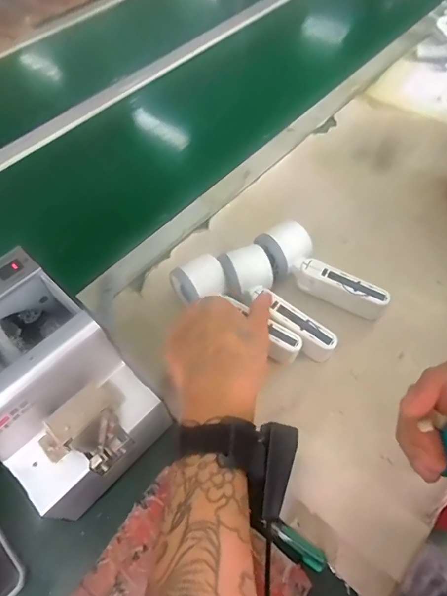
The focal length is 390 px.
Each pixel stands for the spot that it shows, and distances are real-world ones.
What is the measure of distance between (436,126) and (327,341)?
1.397 ft

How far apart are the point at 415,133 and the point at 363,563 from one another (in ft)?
1.894

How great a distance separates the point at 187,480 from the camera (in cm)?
26.6

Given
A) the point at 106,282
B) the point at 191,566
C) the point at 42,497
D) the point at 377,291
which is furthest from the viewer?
the point at 106,282

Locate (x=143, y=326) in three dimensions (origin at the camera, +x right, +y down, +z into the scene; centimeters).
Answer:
(-9.8, 3.5, 47.6)

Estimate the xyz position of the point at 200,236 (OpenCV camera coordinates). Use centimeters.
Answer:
(-3.1, -8.4, 53.0)

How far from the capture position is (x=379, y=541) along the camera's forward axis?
340 mm

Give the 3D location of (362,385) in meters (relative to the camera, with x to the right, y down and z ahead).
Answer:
(0.145, 0.091, 0.408)

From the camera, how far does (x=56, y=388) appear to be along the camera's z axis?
0.315m

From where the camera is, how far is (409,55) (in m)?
0.733

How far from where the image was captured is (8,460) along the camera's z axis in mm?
310

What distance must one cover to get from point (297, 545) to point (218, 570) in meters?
0.129

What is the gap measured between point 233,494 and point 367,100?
2.232 feet

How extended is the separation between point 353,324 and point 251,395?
19.6 centimetres

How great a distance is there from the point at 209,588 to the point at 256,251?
1.045 ft

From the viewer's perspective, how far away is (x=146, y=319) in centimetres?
48.0

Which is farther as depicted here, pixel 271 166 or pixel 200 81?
pixel 200 81

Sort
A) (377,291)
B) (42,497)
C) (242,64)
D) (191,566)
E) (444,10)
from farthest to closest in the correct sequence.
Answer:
(242,64)
(444,10)
(377,291)
(42,497)
(191,566)

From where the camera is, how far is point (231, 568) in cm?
23.7

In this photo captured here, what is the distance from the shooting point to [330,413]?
0.394 m

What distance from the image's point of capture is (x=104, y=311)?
47.4cm

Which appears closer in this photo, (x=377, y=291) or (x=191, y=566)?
(x=191, y=566)

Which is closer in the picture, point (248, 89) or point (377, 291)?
point (377, 291)
